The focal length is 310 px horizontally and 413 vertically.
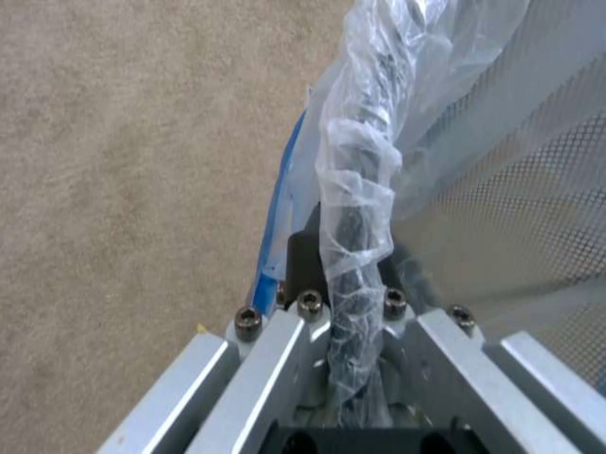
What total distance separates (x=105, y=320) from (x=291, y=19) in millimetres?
477

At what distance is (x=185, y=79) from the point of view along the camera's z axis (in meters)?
0.469

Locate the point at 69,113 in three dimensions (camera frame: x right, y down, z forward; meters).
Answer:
(-0.316, -0.119, 0.406)

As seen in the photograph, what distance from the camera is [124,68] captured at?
444 mm

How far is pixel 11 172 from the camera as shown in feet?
1.201

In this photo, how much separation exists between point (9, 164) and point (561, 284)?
1.834ft

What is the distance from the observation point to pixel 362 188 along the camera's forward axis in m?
0.105

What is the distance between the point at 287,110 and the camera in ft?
1.668

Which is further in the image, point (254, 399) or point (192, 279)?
point (192, 279)

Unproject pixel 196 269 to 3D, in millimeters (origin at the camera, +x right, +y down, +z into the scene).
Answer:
(-146, 39, 411)

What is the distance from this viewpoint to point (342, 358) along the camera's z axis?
0.106 metres

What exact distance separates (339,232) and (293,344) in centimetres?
3.6

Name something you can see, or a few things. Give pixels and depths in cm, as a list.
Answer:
- crinkly plastic liner (360, 157): 10.5 cm

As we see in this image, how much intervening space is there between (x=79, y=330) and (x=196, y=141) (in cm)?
23.4

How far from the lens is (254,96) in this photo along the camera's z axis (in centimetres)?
49.6

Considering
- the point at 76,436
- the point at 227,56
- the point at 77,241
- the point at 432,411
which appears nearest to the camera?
the point at 432,411

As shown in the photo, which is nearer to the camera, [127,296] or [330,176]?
[330,176]

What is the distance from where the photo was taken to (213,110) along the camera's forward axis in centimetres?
46.9
